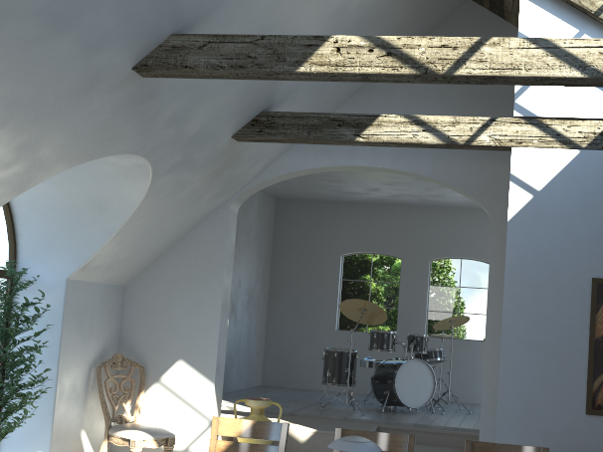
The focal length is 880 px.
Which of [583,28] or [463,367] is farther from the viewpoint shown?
[463,367]

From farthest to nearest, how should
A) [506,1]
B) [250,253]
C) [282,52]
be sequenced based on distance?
[250,253], [506,1], [282,52]

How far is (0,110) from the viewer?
513 cm

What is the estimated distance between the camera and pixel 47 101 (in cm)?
535

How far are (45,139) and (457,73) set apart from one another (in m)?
2.61

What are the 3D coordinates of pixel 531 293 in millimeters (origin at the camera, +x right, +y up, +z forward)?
(1800, -525, 6789)

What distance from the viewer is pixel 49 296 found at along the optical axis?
7.87 meters

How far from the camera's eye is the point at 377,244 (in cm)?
1364

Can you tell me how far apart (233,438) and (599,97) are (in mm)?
5079

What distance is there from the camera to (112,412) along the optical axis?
8418 mm

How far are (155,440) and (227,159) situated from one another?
8.70ft

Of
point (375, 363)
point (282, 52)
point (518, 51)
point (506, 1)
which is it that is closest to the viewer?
point (518, 51)

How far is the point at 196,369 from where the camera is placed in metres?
8.70

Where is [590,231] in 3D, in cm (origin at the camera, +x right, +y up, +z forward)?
(225, -4, 674)

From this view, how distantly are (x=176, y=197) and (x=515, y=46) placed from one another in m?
3.76

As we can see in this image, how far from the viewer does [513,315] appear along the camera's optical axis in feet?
22.3

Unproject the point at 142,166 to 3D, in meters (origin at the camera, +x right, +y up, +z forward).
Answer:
(-1.24, 0.46, 7.04)

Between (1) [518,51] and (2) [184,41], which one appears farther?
(2) [184,41]

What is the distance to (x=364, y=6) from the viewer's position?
23.2 ft

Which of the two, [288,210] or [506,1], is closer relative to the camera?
[506,1]

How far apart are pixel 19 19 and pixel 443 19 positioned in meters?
4.87

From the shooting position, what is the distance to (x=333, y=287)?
13731 mm

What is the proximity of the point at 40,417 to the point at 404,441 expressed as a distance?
400cm
